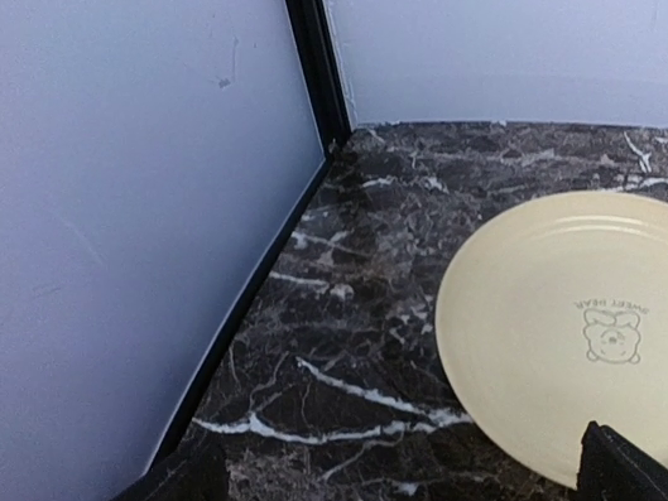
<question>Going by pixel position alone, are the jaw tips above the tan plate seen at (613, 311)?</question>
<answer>No.</answer>
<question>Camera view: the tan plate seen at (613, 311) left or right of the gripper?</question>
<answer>I'm going with right.</answer>
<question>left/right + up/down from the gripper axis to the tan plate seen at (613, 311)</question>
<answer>Shift 12.2 cm to the right and 4.5 cm down.</answer>
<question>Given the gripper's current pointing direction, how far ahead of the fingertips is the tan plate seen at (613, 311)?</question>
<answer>12.4 cm or so.</answer>
